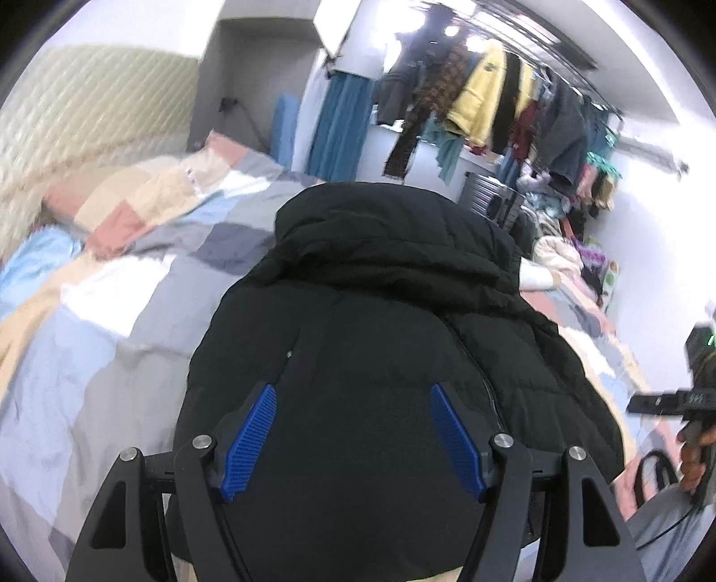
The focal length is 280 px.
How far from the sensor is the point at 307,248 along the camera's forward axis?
1.140 feet

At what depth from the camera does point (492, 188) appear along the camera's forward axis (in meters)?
1.763

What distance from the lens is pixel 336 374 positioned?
0.802ft

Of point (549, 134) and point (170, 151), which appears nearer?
point (170, 151)

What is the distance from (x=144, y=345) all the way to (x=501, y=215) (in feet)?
7.097

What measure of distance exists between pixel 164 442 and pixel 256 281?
0.228 m

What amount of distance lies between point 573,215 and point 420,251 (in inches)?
88.98

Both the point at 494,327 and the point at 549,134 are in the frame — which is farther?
the point at 549,134

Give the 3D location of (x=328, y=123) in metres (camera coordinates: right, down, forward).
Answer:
(-0.203, -1.457, 1.765)

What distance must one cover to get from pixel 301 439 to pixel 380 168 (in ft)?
7.740

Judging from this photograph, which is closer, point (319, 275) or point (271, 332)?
point (271, 332)

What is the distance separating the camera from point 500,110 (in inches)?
37.84

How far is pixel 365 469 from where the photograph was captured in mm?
169

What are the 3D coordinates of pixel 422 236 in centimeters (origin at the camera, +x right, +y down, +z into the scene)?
(9.7, -10.9, 37.5)

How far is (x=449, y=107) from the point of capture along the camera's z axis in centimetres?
101.2

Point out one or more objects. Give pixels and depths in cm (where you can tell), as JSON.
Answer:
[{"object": "padded headboard", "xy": [90, 117]}, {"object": "patchwork quilt", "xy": [134, 278], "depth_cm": 30.9}, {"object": "black puffer jacket", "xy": [381, 340], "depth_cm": 29.8}]

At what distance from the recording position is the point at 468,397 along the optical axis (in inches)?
9.91

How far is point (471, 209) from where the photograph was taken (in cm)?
202.2
